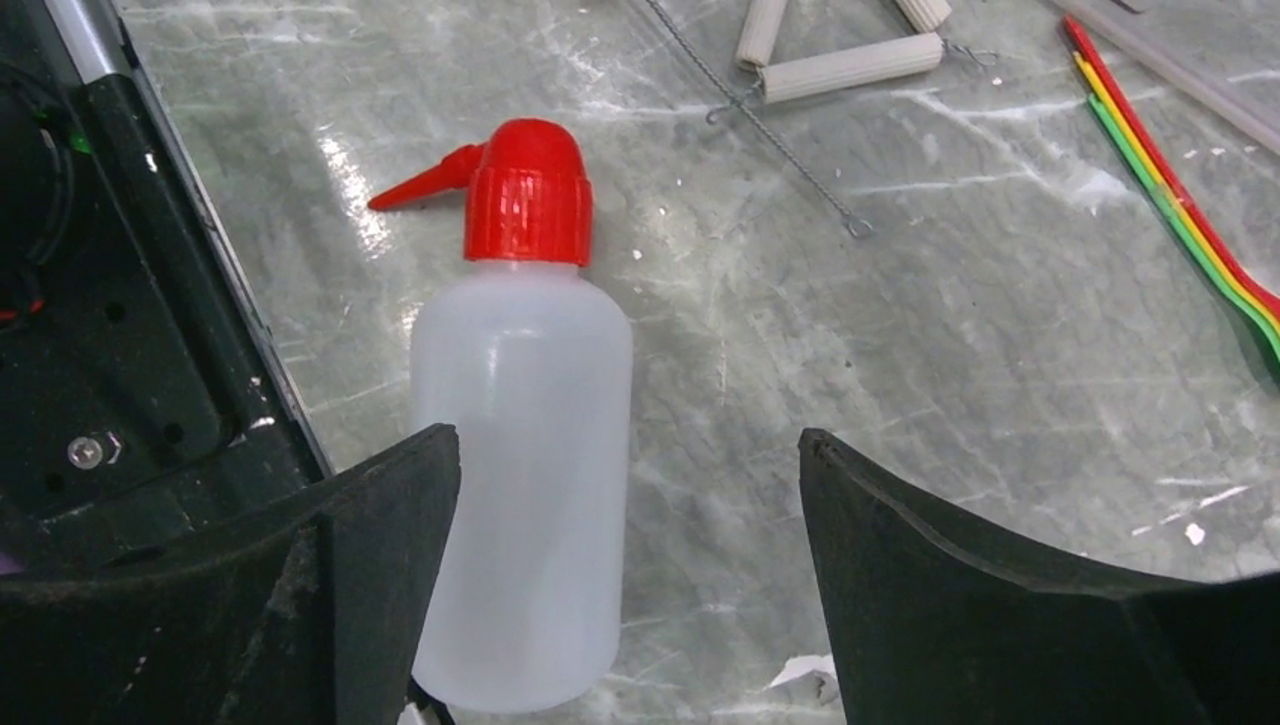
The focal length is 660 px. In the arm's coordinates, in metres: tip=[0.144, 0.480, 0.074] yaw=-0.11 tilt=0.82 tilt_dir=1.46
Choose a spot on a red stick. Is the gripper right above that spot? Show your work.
Red stick: at (1078, 33)
Going straight down, the gripper lands at: (633, 419)
Gap right in the picture ≈ 0.138 m
Gap up in the picture ≈ 0.116 m
Picture right, in the arm's axes = (cos(yaw), sin(yaw)) = (cos(-0.11), sin(-0.11)) = (0.994, -0.110)
Picture up, in the arm's axes = (-sin(yaw), cos(yaw)) = (0.110, 0.994)
Move = gap right × picture right + gap up × picture up = 0.138 × (0.994, -0.110) + 0.116 × (0.110, 0.994) = (0.150, 0.100) m
Target = tip + move = (0.144, 0.480) + (0.150, 0.100) = (0.294, 0.580) m
Distance to move = √(0.150² + 0.100²) = 0.180 m
Lined up (within 0.02 m)? 0.180 ≥ 0.02, so no
